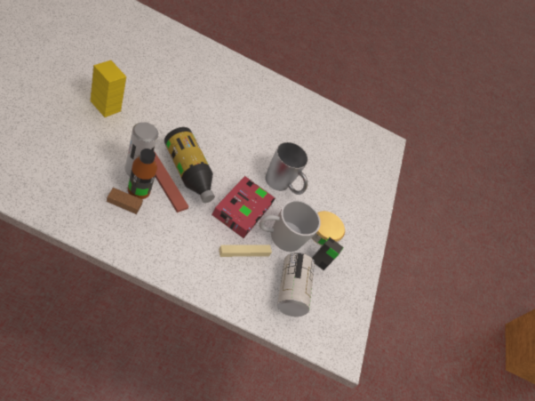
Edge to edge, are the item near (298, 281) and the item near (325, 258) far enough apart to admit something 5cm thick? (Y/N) N
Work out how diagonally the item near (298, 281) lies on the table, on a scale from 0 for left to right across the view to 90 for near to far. About 81°
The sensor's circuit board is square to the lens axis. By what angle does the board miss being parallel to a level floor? About 41°
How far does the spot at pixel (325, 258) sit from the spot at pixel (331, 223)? About 10cm
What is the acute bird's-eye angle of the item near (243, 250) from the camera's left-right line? About 12°
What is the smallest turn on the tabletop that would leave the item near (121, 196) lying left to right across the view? About 15°
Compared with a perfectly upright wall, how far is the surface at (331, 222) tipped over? About 90°
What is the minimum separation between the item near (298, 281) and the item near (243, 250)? About 3cm
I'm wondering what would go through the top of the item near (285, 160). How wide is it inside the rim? About 8cm
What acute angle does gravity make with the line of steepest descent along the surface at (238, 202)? About 90°
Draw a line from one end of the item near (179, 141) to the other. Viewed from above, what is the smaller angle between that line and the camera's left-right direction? About 62°
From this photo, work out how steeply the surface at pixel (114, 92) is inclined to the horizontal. About 90°
